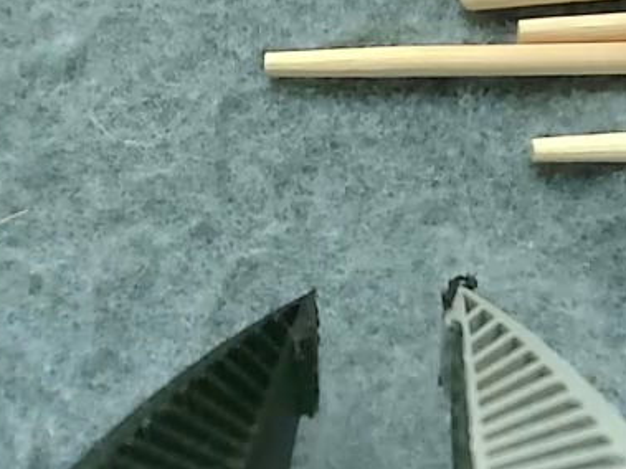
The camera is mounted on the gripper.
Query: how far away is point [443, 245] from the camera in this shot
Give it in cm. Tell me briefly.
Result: From the viewpoint of this photo, point [443, 245] is 13.3 centimetres away.
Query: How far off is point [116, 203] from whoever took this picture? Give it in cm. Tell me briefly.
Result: Along the camera's viewing axis, point [116, 203] is 14.0 centimetres out.
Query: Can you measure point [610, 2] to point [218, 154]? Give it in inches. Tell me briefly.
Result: The direct distance between point [610, 2] and point [218, 154] works out to 3.0 inches.
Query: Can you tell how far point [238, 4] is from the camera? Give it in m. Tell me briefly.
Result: The camera sees point [238, 4] at a depth of 0.140 metres.
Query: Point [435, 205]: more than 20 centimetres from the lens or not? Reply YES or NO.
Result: NO
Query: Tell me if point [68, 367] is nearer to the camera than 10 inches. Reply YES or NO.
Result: YES
